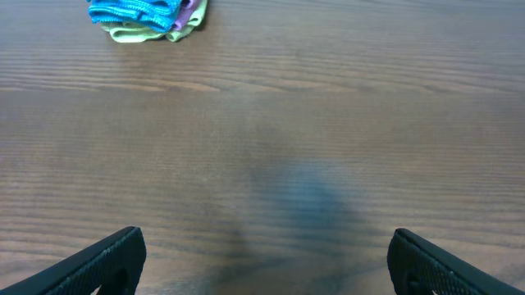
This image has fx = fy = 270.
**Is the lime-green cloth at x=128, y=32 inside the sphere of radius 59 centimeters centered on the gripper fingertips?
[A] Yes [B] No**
[A]

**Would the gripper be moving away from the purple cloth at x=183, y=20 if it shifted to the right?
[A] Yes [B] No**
[A]

